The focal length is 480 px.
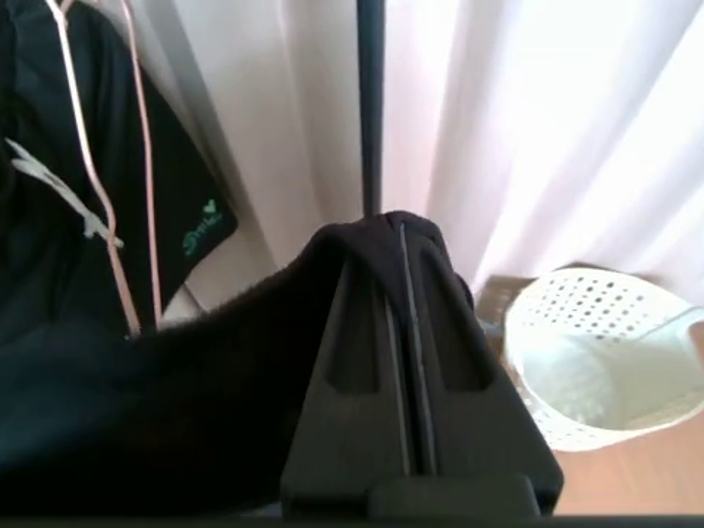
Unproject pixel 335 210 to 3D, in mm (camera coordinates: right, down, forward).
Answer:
(-30, -98, 872)

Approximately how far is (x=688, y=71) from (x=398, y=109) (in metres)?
0.39

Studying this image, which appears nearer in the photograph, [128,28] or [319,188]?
[128,28]

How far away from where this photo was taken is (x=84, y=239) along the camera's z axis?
55.1 centimetres

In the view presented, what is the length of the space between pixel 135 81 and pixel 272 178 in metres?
0.25

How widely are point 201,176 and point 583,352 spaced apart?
1.15 meters

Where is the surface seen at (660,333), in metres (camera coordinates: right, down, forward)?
(0.755, 0.170, 1.149)

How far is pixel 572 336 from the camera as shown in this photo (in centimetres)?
134.1

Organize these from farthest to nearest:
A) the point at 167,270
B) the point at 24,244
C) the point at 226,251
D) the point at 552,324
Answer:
the point at 552,324 → the point at 226,251 → the point at 167,270 → the point at 24,244

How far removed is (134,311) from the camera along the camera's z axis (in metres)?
0.68

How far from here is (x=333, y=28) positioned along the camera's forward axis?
56.0 cm

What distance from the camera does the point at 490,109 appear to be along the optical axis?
2.256 ft

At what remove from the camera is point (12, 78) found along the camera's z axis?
431 millimetres

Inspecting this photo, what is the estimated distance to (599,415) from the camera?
123.9 centimetres

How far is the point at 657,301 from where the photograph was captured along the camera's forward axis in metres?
1.11

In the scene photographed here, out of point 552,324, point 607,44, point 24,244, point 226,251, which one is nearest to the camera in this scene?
point 24,244

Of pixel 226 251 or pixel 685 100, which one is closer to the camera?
pixel 685 100

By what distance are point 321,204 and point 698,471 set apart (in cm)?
119.1

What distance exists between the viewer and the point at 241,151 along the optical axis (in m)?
0.64

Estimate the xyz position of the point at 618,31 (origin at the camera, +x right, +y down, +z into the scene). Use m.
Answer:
(0.331, -0.288, 0.583)

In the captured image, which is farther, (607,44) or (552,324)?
(552,324)

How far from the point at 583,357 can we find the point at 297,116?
1.09 metres

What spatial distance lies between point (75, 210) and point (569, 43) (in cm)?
61.5
